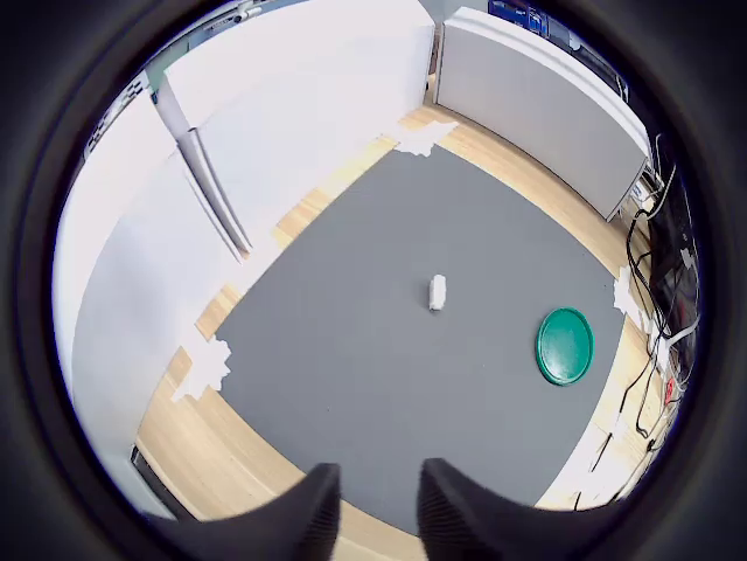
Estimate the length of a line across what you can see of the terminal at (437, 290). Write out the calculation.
Actual size ≈ 3.1 cm
Endpoints: (437, 275), (437, 310)
Apparent size = 310 - 275 = 35 px
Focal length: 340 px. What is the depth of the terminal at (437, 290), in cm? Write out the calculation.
Depth = focal length · actual size / apparent size = 340 · 3.1 / 35 = 30.1 cm
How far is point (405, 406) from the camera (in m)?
0.27
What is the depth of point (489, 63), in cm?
29.1
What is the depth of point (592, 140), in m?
0.27
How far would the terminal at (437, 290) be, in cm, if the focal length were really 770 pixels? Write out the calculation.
Depth = focal length · actual size / apparent size = 770 · 3.1 / 35 = 68.2 cm
